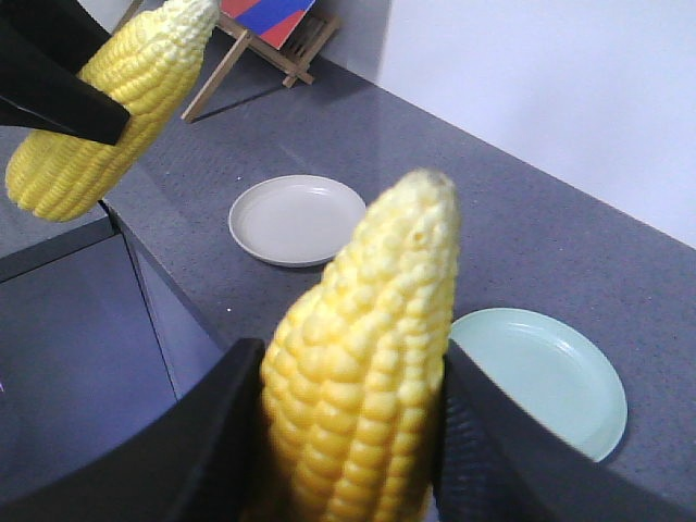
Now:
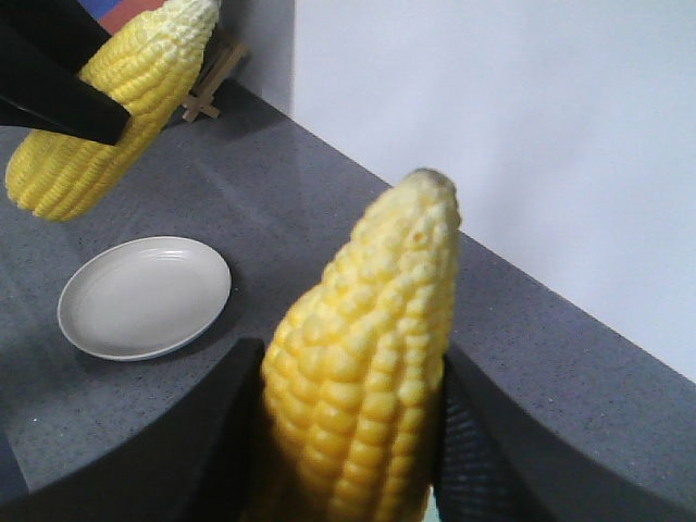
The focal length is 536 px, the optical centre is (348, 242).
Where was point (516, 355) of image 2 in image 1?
[614, 266]
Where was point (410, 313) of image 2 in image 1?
moved
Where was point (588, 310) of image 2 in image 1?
[669, 233]
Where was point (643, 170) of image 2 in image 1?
out of view
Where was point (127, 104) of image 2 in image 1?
moved
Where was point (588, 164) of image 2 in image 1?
[678, 104]
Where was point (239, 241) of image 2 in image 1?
[358, 183]
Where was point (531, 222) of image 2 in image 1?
[619, 160]
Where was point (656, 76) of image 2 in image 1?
out of view
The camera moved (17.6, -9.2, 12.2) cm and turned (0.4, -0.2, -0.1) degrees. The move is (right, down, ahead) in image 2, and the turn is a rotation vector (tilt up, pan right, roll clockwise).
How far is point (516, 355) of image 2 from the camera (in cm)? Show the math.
Match in image 1: (614, 266)
Lens distortion: small
Without the rotation = (614, 266) rotated by (-0.4, 0.2, 0.1) degrees = (616, 270)
Parallax in x = 616 - 516 = 100 px
Pixels from centre = 616 - 348 = 268 px
Depth = (focal length × move right - pixels from centre × move ahead) / parallax = (536 × 17.6 - 268 × 12.2) / 100 = (9433.6 - 3269.6) / 100 = 6164 / 100 = 61.6 cm
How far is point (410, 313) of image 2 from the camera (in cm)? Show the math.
Match in image 1: it moved, so can't triangulate
Depth ≈ 9.6 cm
